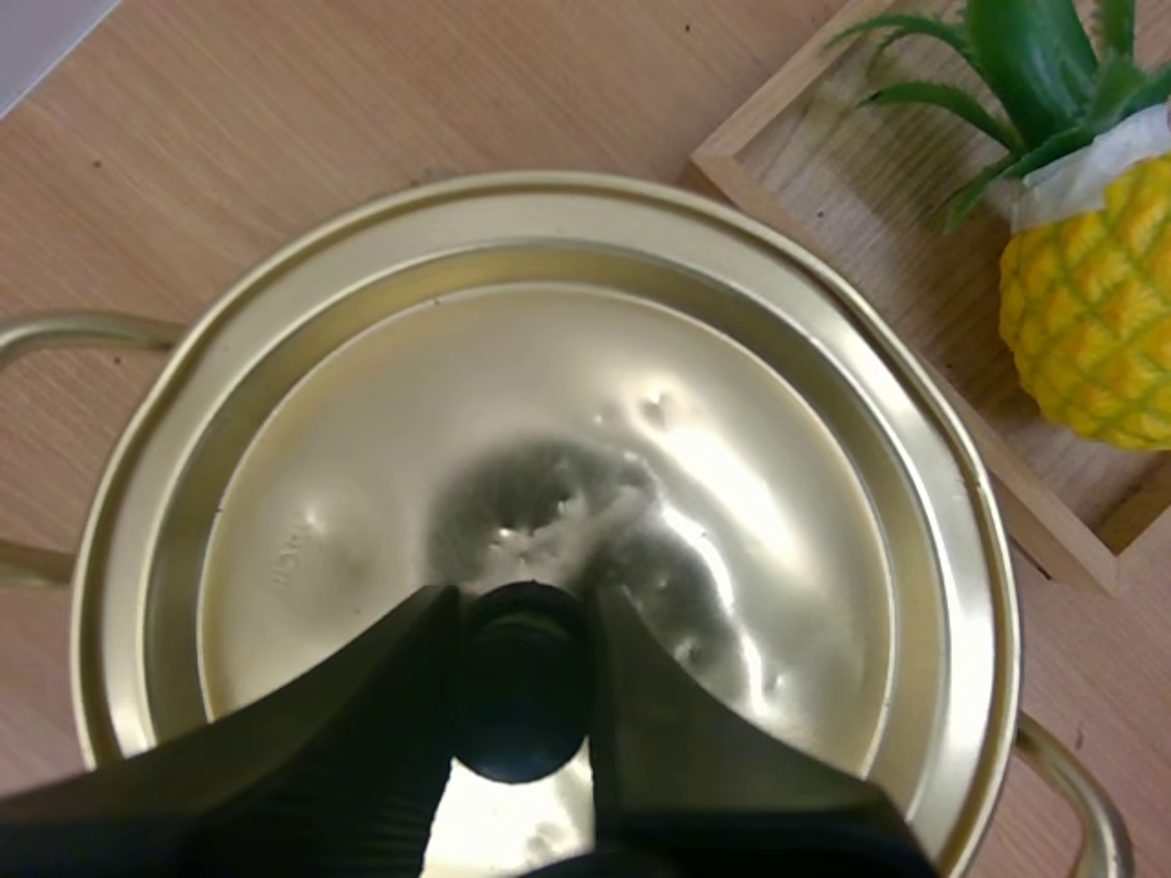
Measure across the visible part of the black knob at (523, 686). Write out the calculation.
Actual size ≈ 3.2 cm
Endpoints: (523, 582), (523, 781)
Size in the image = 781 − 582 = 199 px
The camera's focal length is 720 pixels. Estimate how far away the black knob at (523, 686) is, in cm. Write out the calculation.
Distance from the camera = focal length × actual size / size in the image = 720 × 3.2 / 199 = 11.6 cm
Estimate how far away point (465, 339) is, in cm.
13.5
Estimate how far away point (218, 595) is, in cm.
13.9
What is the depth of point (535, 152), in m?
0.203
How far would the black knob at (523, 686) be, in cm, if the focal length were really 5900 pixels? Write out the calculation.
Distance from the camera = focal length × actual size / size in the image = 5900 × 3.2 / 199 = 94.9 cm
